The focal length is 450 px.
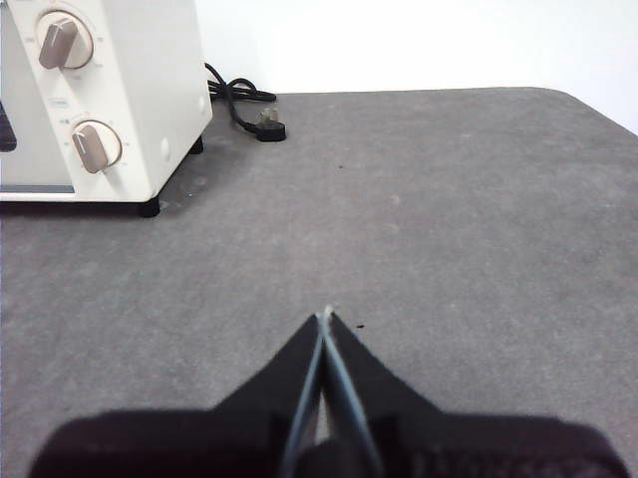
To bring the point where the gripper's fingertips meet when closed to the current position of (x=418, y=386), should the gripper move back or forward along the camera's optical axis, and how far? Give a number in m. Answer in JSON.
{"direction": "forward", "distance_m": 0.118}

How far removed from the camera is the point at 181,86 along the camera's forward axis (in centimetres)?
42.8

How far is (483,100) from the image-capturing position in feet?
2.223

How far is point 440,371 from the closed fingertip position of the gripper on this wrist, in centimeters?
15.2

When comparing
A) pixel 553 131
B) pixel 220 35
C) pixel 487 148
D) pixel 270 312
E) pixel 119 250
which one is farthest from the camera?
pixel 220 35

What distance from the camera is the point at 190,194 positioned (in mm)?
439

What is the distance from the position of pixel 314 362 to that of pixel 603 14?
0.797 meters

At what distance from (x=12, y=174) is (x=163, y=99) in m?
0.135

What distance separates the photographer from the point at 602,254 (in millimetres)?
353

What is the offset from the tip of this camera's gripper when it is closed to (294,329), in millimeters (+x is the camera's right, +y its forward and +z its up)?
(-21, 155, -33)

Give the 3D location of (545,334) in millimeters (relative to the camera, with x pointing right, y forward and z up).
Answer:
(138, 285, -61)

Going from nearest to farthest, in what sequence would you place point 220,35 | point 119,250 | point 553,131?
point 119,250 < point 553,131 < point 220,35

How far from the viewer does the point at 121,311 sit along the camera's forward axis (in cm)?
30.4

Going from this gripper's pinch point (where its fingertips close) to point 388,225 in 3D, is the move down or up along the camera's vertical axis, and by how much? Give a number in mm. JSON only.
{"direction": "up", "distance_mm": 36}

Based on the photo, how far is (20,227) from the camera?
0.390 m

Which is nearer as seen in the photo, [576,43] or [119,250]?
[119,250]

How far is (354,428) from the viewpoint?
0.272 ft

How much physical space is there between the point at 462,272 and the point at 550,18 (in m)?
0.545

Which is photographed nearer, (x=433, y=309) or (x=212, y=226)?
(x=433, y=309)

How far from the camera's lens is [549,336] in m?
0.283

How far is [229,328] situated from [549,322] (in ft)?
0.681

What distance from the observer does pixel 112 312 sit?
0.995 ft

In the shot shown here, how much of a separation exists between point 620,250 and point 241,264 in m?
0.298

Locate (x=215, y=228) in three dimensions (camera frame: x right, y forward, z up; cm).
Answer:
(-9.6, 38.9, 0.8)

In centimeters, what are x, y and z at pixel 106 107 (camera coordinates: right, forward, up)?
(-16.0, 32.8, 9.5)

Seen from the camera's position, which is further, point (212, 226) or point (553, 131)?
point (553, 131)

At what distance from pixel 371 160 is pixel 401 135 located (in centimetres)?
8.5
